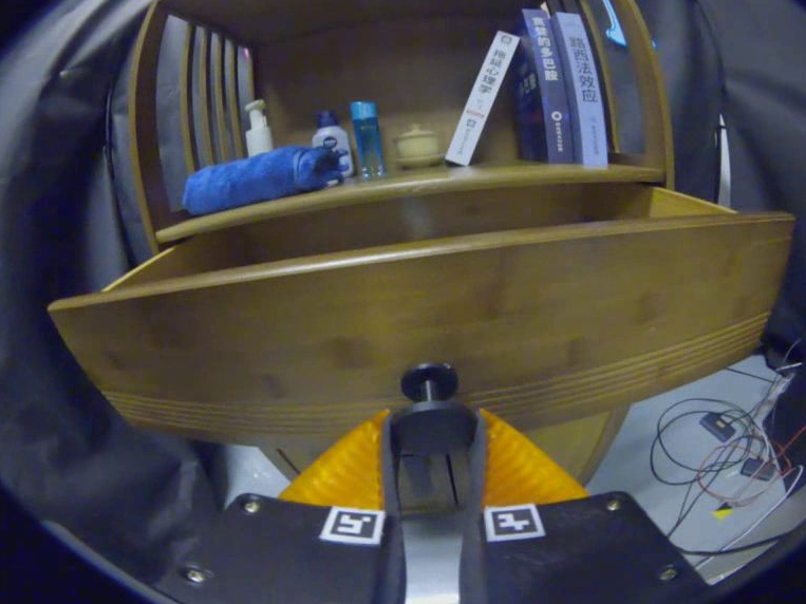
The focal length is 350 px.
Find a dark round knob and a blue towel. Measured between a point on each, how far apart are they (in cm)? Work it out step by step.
Dark round knob: pixel (432, 378), depth ≈ 15.9 cm
Blue towel: pixel (291, 170), depth ≈ 30.5 cm
Difference in the image plane ≈ 23.6 cm
Depth difference = 30.5 − 15.9 = 14.6 cm
Total distance = √(difference in the image plane² + depth difference²) = √(23.6² + 14.6²) = 27.8 cm
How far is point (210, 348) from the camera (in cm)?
14.7
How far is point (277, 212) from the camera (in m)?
0.27
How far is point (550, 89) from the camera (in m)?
0.35
